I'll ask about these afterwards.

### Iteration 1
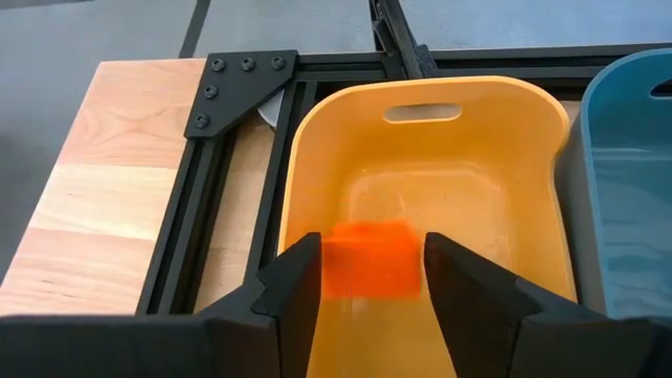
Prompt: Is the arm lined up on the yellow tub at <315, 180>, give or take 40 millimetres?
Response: Yep

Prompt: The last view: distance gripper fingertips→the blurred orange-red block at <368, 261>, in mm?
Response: 7


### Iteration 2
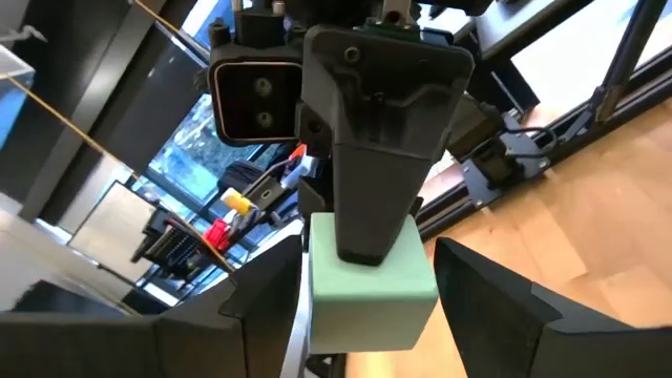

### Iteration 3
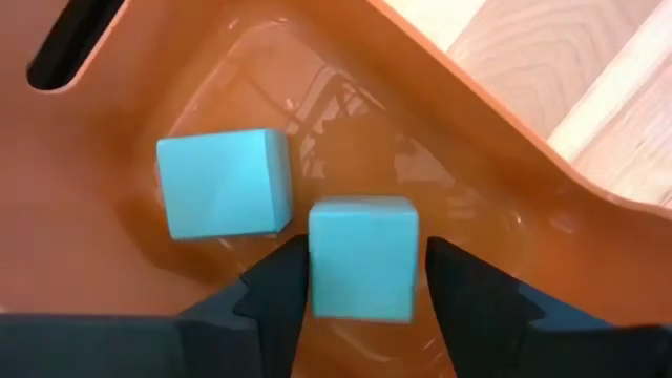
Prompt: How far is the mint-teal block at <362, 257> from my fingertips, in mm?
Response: 14

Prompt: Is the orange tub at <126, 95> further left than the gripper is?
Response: Yep

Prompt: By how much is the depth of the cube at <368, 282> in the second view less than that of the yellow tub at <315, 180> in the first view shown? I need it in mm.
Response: 64

